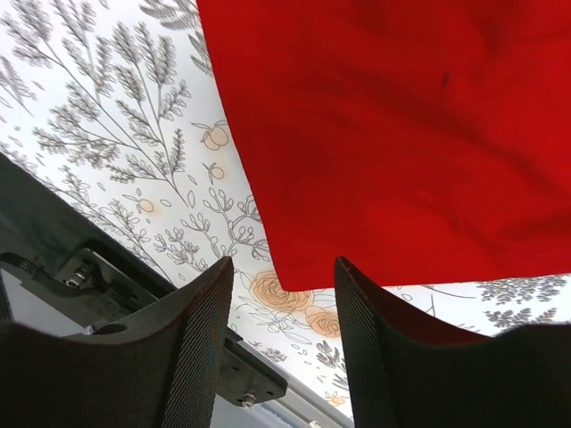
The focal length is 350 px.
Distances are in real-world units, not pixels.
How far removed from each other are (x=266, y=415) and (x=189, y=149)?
0.927 ft

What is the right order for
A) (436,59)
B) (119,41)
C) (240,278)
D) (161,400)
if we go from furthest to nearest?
(240,278)
(119,41)
(436,59)
(161,400)

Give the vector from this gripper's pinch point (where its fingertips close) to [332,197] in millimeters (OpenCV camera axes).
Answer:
(24, -29, 22)

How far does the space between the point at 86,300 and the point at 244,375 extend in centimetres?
14.2

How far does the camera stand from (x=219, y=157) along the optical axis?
0.17 m

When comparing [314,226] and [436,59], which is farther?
[314,226]

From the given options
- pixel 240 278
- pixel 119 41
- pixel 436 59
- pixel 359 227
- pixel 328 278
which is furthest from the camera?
pixel 240 278

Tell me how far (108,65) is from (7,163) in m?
0.11

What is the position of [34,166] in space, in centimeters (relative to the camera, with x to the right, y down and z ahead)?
(-14.7, -3.0, 20.3)

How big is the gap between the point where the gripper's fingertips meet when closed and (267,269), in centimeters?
6.7

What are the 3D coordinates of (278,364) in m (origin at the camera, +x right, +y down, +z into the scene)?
(-0.006, 0.117, 0.279)

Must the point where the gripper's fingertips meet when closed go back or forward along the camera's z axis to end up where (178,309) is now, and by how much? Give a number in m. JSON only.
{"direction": "back", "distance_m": 0.062}

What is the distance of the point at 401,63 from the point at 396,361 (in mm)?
109

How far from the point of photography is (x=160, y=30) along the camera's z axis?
0.14 meters

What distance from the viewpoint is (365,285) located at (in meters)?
0.11

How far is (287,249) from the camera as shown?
0.20 m

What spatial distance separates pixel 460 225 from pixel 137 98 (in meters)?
0.16

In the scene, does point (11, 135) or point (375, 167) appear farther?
point (11, 135)

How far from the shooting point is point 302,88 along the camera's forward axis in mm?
142

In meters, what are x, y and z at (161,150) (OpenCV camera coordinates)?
(-0.063, -0.034, 0.177)

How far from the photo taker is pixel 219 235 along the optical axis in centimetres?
20.5

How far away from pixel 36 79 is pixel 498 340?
20.9 cm

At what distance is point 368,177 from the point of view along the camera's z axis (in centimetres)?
16.0

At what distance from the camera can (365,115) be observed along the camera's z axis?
144mm

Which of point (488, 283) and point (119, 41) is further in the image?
point (488, 283)

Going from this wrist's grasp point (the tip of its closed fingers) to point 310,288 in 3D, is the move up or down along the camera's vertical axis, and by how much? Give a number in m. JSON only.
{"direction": "down", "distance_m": 0.023}

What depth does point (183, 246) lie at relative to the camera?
0.22 meters
